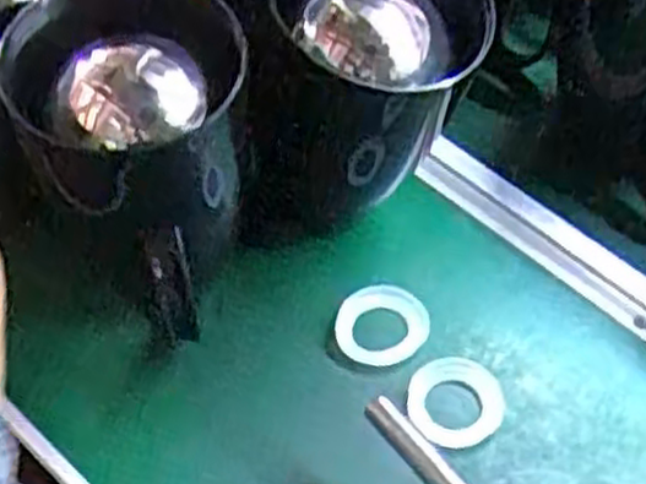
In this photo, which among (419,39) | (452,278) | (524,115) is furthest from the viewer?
(524,115)

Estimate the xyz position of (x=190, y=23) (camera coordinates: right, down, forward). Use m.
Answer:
(-0.075, -0.122, 0.553)

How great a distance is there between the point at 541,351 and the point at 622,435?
7.4 cm

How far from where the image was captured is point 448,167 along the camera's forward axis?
715mm

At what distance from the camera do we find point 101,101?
0.530m

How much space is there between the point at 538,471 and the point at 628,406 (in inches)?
3.00

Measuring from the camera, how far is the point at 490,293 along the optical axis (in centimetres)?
64.6

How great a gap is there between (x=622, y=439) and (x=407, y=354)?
0.473 ft

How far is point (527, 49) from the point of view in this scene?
0.794m

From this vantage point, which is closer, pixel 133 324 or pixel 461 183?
pixel 133 324

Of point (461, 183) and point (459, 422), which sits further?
point (461, 183)

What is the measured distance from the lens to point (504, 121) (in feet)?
2.635

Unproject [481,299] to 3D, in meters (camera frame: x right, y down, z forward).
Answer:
(0.107, 0.039, 0.645)

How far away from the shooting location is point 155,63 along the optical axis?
0.539 m

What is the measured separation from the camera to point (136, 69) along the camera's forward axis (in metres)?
0.538

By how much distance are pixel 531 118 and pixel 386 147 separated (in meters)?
0.229

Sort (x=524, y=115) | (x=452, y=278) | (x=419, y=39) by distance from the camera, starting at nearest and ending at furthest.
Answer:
(x=419, y=39), (x=452, y=278), (x=524, y=115)

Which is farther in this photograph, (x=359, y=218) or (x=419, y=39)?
(x=359, y=218)

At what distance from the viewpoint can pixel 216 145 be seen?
525mm

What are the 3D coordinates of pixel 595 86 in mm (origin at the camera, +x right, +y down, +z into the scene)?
(214, -121, 765)

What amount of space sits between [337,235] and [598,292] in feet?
0.621

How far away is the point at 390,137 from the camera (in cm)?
60.1

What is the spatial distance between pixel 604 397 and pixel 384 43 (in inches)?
10.28
